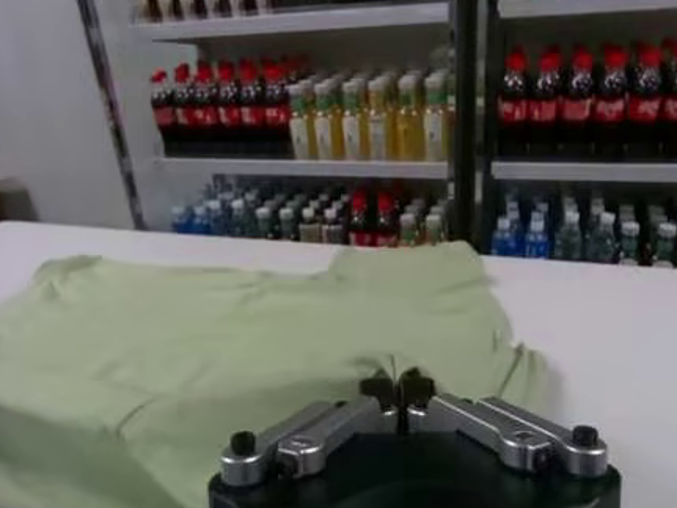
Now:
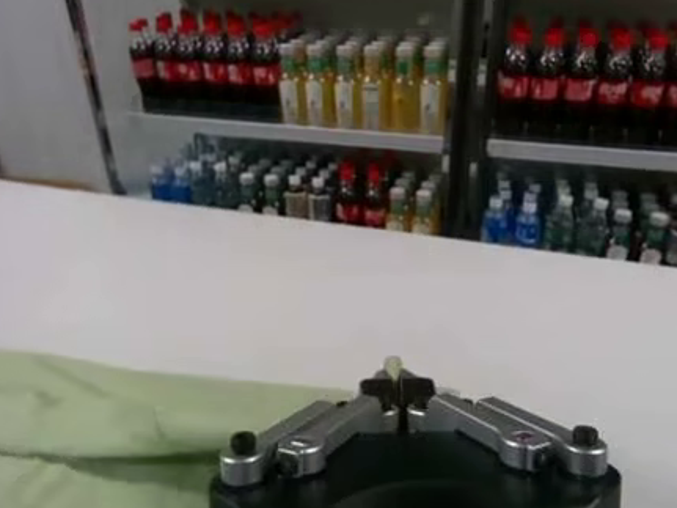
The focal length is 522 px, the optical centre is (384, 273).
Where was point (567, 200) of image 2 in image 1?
[574, 216]
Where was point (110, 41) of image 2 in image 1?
[133, 94]
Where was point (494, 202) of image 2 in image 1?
[501, 222]
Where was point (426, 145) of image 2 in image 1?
[432, 171]
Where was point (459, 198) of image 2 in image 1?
[469, 223]
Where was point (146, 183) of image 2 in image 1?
[169, 223]
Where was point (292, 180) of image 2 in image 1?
[306, 212]
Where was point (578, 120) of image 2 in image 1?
[579, 138]
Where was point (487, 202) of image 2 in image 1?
[495, 223]
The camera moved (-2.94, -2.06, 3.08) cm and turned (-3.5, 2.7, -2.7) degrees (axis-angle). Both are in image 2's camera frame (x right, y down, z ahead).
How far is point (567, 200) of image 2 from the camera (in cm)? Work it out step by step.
In image 1: (574, 216)
Lens distortion: small
With the camera's turn undone = (574, 216) rotated by (3.5, -2.7, 2.7) degrees = (551, 193)
Disparity in x = 551 − 567 = -16 px
Pixels from centre = 551 − 384 = 167 px
Depth = (focal length × move right − pixels from centre × move ahead) ÷ disparity = (522 × (-2.94) − 167 × 3.08) ÷ (-16) = (-1534.68 − 514.36) ÷ (-16) = -2049.04 ÷ (-16) = 128.1 cm
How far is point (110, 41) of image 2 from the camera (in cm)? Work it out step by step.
In image 1: (133, 94)
Lens distortion: small
With the camera's turn undone = (133, 94) rotated by (3.5, -2.7, 2.7) degrees = (105, 40)
Disparity in x = 105 − 110 = -5 px, too small to triangulate
Depth by eye ≈ 206.8 cm
